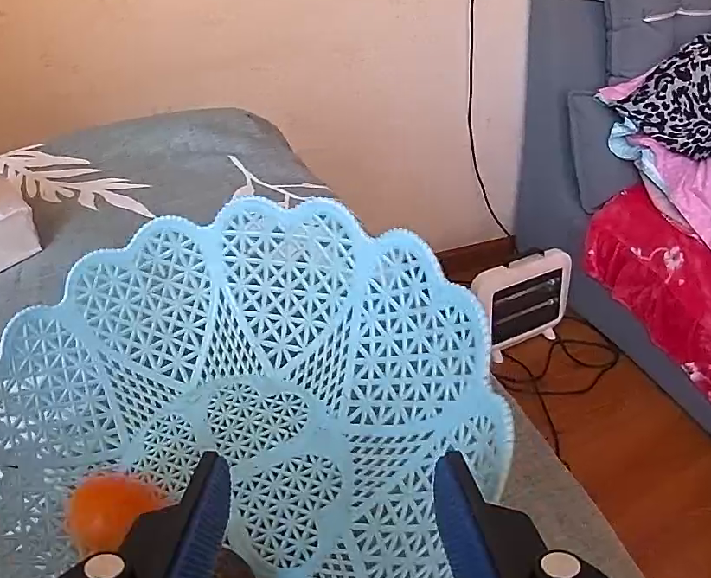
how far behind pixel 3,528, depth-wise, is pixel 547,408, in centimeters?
approx. 104.2 cm
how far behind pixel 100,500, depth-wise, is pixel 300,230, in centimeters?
approx. 6.3 cm
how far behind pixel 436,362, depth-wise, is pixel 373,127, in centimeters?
approx. 112.2 cm
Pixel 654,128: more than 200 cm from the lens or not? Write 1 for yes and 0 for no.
0
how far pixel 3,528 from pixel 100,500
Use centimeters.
approx. 4.8 cm
